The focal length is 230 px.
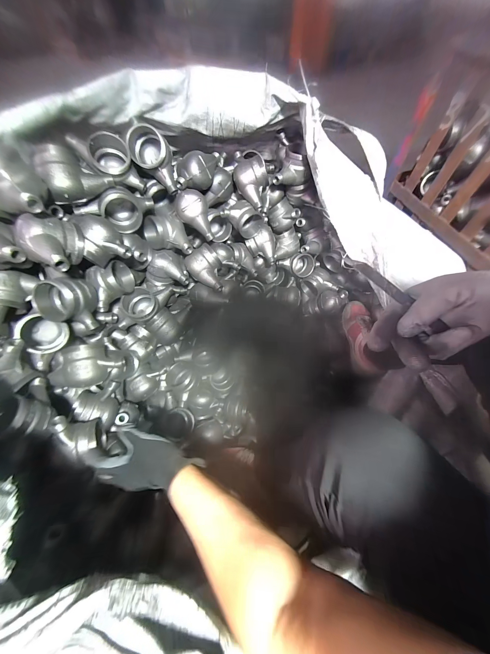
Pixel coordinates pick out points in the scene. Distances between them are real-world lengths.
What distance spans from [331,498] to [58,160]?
651mm

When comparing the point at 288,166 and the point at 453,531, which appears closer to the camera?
the point at 453,531

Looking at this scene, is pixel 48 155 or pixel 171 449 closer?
pixel 171 449

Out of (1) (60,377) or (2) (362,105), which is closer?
(1) (60,377)

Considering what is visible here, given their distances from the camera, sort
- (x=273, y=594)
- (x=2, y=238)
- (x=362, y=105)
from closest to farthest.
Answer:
(x=273, y=594), (x=2, y=238), (x=362, y=105)

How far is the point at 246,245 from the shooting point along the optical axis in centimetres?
72.0

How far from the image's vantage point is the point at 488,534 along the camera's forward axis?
195mm

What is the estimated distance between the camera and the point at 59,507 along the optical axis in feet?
1.420

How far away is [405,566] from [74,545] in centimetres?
49.3

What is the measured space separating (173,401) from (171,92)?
0.752m

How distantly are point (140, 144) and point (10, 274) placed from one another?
1.227ft

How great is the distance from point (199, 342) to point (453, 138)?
0.922 m

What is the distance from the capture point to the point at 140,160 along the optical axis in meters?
0.539

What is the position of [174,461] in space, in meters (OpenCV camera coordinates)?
(-0.093, 0.175, 0.307)

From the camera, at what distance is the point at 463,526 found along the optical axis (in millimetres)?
202

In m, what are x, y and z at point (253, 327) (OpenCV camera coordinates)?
(0.030, 0.003, 0.779)

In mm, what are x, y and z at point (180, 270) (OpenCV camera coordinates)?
(-166, -145, 606)

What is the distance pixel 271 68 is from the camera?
51.2 centimetres

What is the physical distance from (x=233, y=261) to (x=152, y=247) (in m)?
0.220

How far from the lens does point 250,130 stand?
570 millimetres

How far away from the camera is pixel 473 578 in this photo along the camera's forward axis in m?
0.174

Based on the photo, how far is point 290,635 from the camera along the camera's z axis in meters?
0.170

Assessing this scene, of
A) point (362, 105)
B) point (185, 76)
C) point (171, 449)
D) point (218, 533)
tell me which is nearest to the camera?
point (218, 533)
